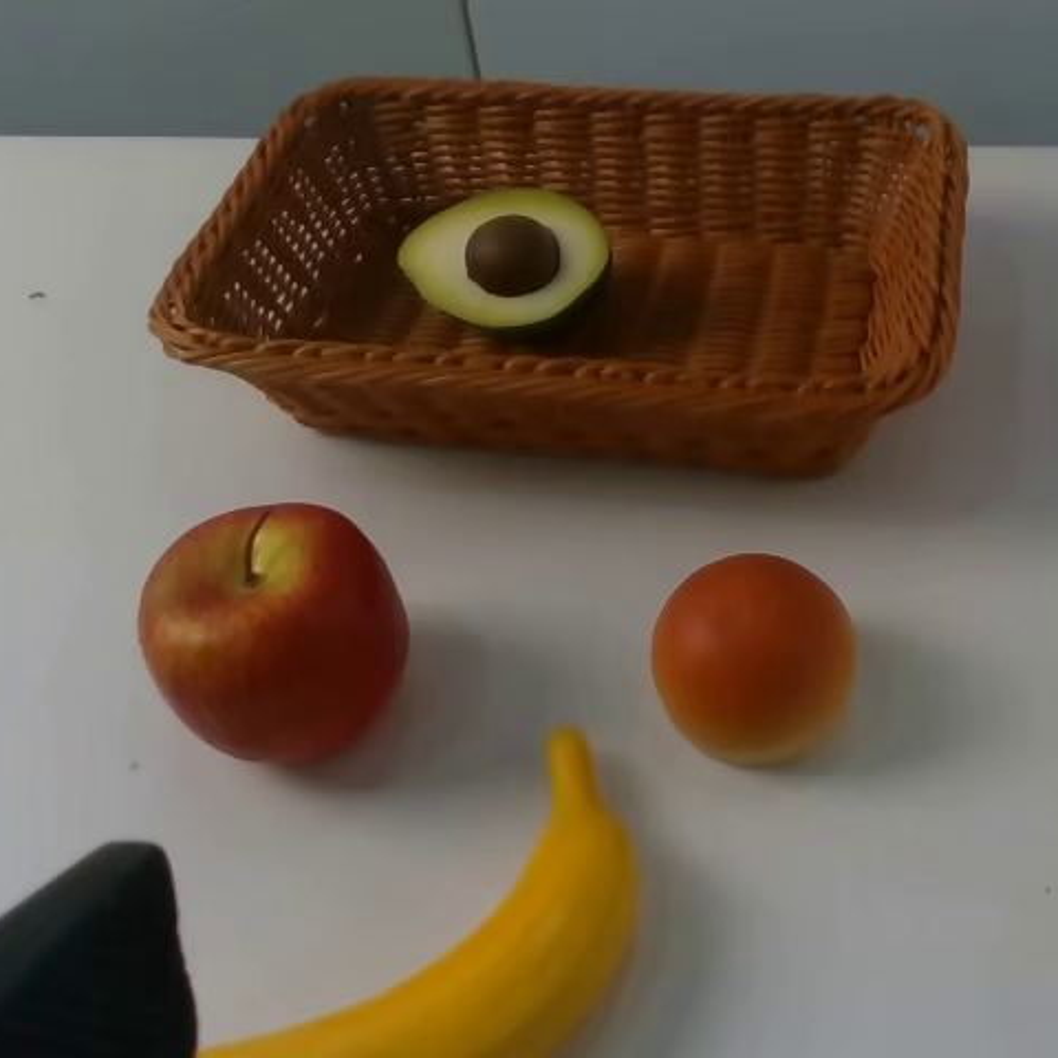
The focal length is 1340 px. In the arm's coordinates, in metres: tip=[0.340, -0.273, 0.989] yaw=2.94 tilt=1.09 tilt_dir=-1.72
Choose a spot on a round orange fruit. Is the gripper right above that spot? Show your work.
Round orange fruit: at (757, 655)
Where the gripper would land: below the picture
Offset right in the picture ≈ 0.012 m
Offset up in the picture ≈ 0.174 m
Picture right, in the arm's axes = (cos(yaw), sin(yaw)) = (cos(2.94), sin(2.94)) = (-0.980, 0.200)
Picture up, in the arm's axes = (-sin(yaw), cos(yaw)) = (-0.200, -0.980)
Move = offset right × picture right + offset up × picture up = 0.012 × (-0.980, 0.200) + 0.174 × (-0.200, -0.980) = (-0.047, -0.168) m
New position = tip + move = (0.340, -0.273) + (-0.047, -0.168) = (0.293, -0.441) m
Length of the move = √((-0.047)² + (-0.168)²) = 0.174 m
Lined up (within 0.02 m)? 0.174 ≥ 0.02, so no
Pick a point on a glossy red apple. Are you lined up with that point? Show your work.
Glossy red apple: at (276, 633)
Where the gripper would land: below the picture
Offset right in the picture ≈ -0.128 m
Offset up in the picture ≈ 0.177 m
Picture right, in the arm's axes = (cos(yaw), sin(yaw)) = (cos(2.94), sin(2.94)) = (-0.980, 0.200)
Picture up, in the arm's axes = (-sin(yaw), cos(yaw)) = (-0.200, -0.980)
Move = offset right × picture right + offset up × picture up = -0.128 × (-0.980, 0.200) + 0.177 × (-0.200, -0.980) = (0.090, -0.199) m
New position = tip + move = (0.340, -0.273) + (0.090, -0.199) = (0.430, -0.472) m
Length of the move = √(0.090² + (-0.199)²) = 0.218 m
Lined up (within 0.02 m)? 0.218 ≥ 0.02, so no
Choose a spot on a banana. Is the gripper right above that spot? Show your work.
Banana: at (492, 946)
Where the gripper would land: below the picture
Offset right in the picture ≈ -0.065 m
Offset up in the picture ≈ 0.091 m
Picture right, in the arm's axes = (cos(yaw), sin(yaw)) = (cos(2.94), sin(2.94)) = (-0.980, 0.200)
Picture up, in the arm's axes = (-sin(yaw), cos(yaw)) = (-0.200, -0.980)
Move = offset right × picture right + offset up × picture up = -0.065 × (-0.980, 0.200) + 0.091 × (-0.200, -0.980) = (0.046, -0.102) m
New position = tip + move = (0.340, -0.273) + (0.046, -0.102) = (0.386, -0.375) m
Length of the move = √(0.046² + (-0.102)²) = 0.112 m
Lined up (within 0.02 m)? 0.112 ≥ 0.02, so no
